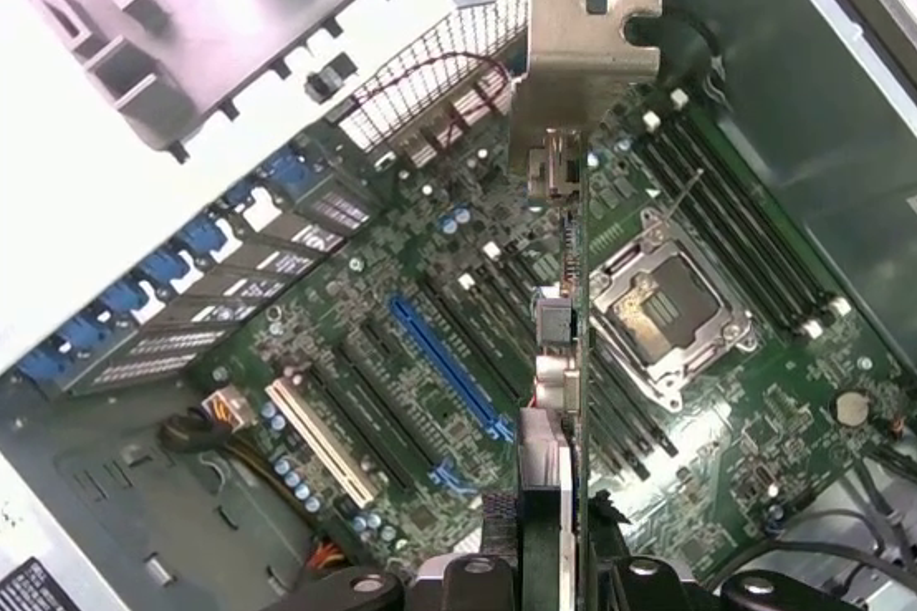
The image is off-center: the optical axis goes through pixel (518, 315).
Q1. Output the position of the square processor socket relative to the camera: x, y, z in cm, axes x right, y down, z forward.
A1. (8.6, 0.1, 37.2)

